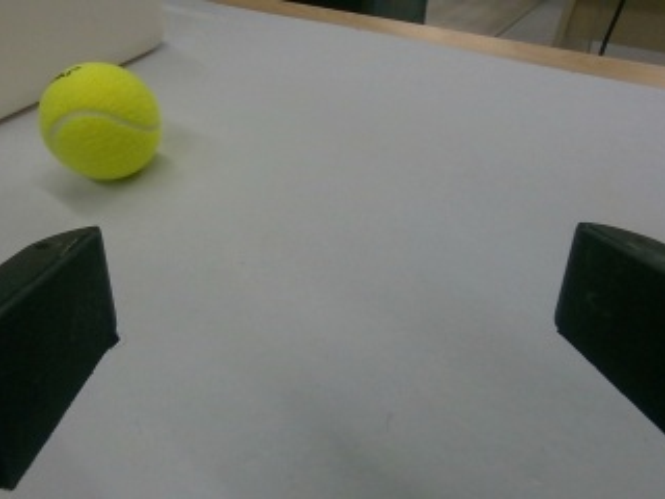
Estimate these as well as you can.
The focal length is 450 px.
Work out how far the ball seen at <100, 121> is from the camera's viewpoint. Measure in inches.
Estimated at 9 inches.
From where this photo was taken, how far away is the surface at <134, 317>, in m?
Maybe 0.20 meters.
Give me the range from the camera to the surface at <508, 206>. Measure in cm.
The surface at <508, 206> sits about 25 centimeters away.
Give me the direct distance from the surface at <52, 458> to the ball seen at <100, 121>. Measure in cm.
Approximately 16 centimeters.
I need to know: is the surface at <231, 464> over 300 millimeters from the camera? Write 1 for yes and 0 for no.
0
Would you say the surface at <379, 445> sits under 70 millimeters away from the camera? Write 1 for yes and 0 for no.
0
